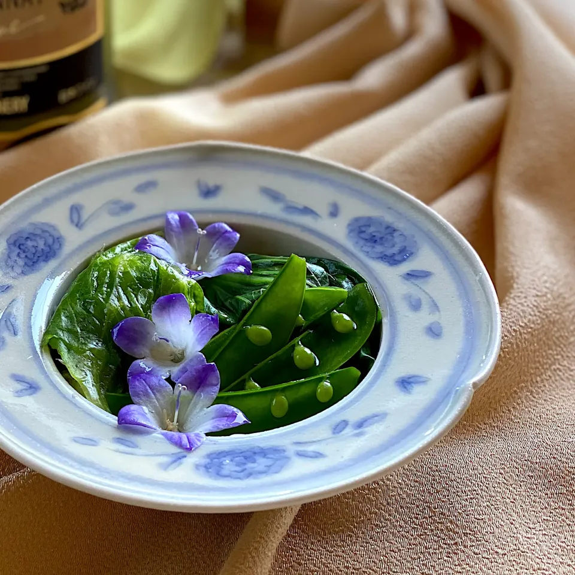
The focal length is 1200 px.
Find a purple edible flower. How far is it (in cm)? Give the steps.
Pixel: (179, 404)
Opposite edges: (121, 408), (245, 416)
Apparent size = √((245 - 121)² + (416 - 408)²) = 124 px
True size ≈ 3.7 cm
Distance = focal length × true size / apparent size = 1200 × 3.7 / 124 = 35.8 cm
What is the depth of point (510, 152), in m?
0.504
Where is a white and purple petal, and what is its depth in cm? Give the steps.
Pixel: (199, 391)
Opposite edges: (185, 429), (209, 363)
Apparent size = √((209 - 185)² + (429 - 363)²) = 70 px
True size ≈ 2.1 cm
Distance = focal length × true size / apparent size = 1200 × 2.1 / 70 = 36.0 cm
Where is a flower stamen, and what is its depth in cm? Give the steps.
Pixel: (177, 401)
Opposite edges: (175, 427), (179, 383)
Apparent size = √((179 - 175)² + (427 - 383)²) = 44 px
True size ≈ 1.3 cm
Distance = focal length × true size / apparent size = 1200 × 1.3 / 44 = 35.5 cm
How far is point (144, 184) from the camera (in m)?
0.429
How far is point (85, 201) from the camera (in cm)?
41.7
